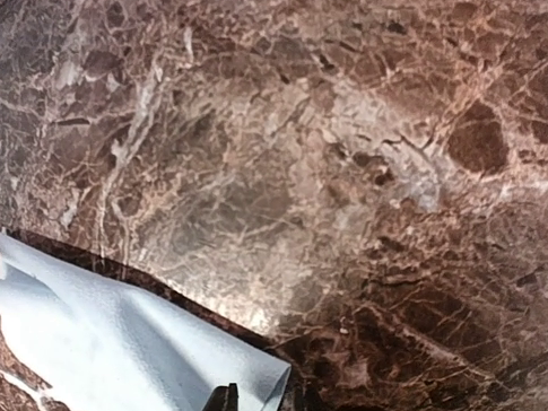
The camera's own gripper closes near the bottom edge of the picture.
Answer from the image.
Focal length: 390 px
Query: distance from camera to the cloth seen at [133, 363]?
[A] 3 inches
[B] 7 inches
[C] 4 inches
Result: [C]
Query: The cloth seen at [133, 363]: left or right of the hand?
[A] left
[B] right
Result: [A]
